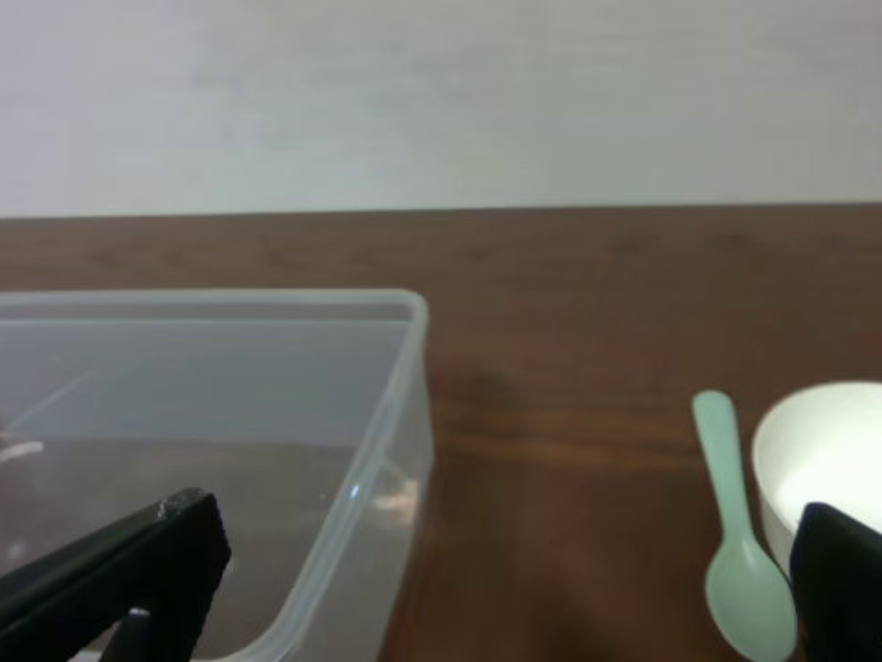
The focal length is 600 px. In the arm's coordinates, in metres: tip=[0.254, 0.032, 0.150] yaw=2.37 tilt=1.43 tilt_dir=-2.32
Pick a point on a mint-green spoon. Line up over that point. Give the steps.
Mint-green spoon: pixel (748, 591)
Spot straight below the gripper: below the image
Offset right in the image ≈ 0.080 m
Offset up in the image ≈ 0.086 m
Image right, in the arm's axes = (cos(yaw), sin(yaw)) = (cos(2.37), sin(2.37)) = (-0.717, 0.697)
Image up, in the arm's axes = (-sin(yaw), cos(yaw)) = (-0.697, -0.717)
Move = offset right × image right + offset up × image up = 0.080 × (-0.717, 0.697) + 0.086 × (-0.697, -0.717) = (-0.117, -0.006) m
Target = tip + move = (0.254, 0.032) + (-0.117, -0.006) = (0.137, 0.026) m
Distance to move = √((-0.117)² + (-0.006)²) = 0.117 m
Lined up to begin with (within 0.02 m)? 0.117 ≥ 0.02, so no
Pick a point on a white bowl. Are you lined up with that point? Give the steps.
White bowl: pixel (879, 449)
Spot straight below the gripper: below the image
Offset right in the image ≈ 0.158 m
Offset up in the image ≈ 0.144 m
Image right, in the arm's axes = (cos(yaw), sin(yaw)) = (cos(2.37), sin(2.37)) = (-0.717, 0.697)
Image up, in the arm's axes = (-sin(yaw), cos(yaw)) = (-0.697, -0.717)
Move = offset right × image right + offset up × image up = 0.158 × (-0.717, 0.697) + 0.144 × (-0.697, -0.717) = (-0.214, 0.007) m
Target = tip + move = (0.254, 0.032) + (-0.214, 0.007) = (0.040, 0.039) m
Distance to move = √((-0.214)² + 0.007²) = 0.214 m
Lined up (within 0.02 m)? 0.214 ≥ 0.02, so no
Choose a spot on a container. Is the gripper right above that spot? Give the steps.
Container: pixel (107, 398)
Spot straight below the gripper: below the image
Offset right in the image ≈ -0.247 m
Offset up in the image ≈ 0.204 m
Image right, in the arm's axes = (cos(yaw), sin(yaw)) = (cos(2.37), sin(2.37)) = (-0.717, 0.697)
Image up, in the arm's axes = (-sin(yaw), cos(yaw)) = (-0.697, -0.717)
Move = offset right × image right + offset up × image up = -0.247 × (-0.717, 0.697) + 0.204 × (-0.697, -0.717) = (0.035, -0.318) m
Target = tip + move = (0.254, 0.032) + (0.035, -0.318) = (0.289, -0.286) m
Distance to move = √(0.035² + (-0.318)²) = 0.320 m
Lined up (within 0.02 m)? 0.320 ≥ 0.02, so no
